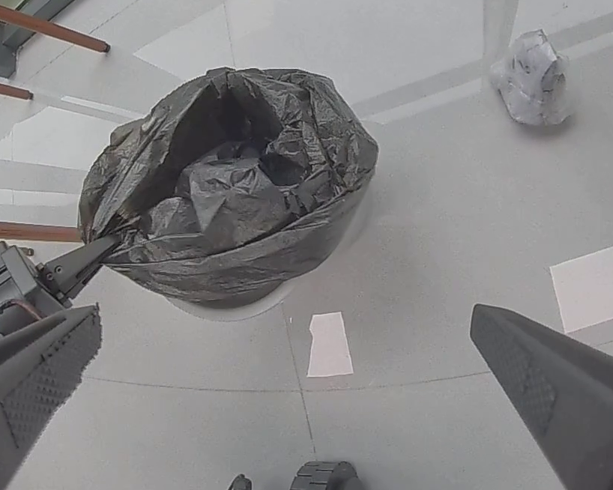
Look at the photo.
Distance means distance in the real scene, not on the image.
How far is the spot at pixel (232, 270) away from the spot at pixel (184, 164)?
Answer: 11.4 centimetres.
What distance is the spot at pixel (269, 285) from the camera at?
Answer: 32.1 centimetres.
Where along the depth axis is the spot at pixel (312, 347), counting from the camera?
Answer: 57.8 centimetres.
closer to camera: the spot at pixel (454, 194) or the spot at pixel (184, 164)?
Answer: The spot at pixel (184, 164).
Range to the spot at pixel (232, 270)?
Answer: 29.8 centimetres.
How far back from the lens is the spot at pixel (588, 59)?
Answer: 37.9 centimetres.
